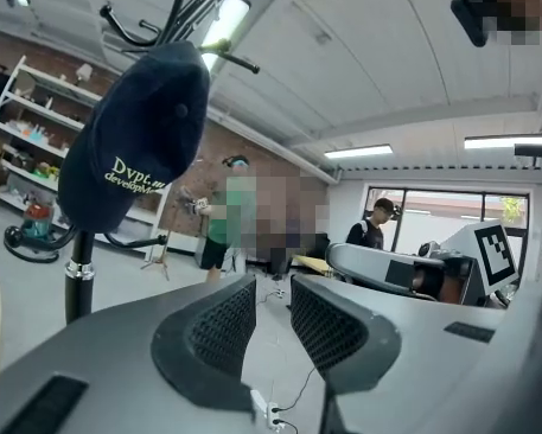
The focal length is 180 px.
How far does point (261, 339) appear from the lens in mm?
1745

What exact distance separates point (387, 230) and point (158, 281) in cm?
456.2

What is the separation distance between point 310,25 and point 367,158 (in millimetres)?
3108

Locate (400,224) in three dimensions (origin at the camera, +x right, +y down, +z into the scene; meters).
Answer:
(3.010, 0.262, 3.728)

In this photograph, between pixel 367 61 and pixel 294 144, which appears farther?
pixel 294 144

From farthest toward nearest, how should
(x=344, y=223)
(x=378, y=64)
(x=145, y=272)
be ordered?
1. (x=344, y=223)
2. (x=145, y=272)
3. (x=378, y=64)

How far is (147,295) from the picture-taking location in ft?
5.126

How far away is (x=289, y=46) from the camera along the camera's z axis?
138.4cm

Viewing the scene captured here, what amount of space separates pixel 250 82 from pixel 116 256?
300.5cm

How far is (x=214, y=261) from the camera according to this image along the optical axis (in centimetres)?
175.6

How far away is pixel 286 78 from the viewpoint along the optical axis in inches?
75.19

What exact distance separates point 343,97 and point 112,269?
351.7cm

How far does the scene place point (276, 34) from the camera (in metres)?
1.260

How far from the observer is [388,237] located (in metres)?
3.892

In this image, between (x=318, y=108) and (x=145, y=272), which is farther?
(x=318, y=108)

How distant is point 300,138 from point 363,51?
2.201 meters

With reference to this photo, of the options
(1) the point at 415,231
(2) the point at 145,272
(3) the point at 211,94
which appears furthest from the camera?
(1) the point at 415,231

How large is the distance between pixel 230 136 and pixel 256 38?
2118 millimetres

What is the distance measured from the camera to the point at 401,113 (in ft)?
5.976

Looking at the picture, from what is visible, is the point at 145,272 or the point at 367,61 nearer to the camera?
the point at 367,61

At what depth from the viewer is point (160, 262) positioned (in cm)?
232.4

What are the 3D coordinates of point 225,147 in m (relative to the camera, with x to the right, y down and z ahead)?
(-0.867, -1.309, 3.208)

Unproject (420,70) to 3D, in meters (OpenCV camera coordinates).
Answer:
(1.502, -1.384, 1.104)
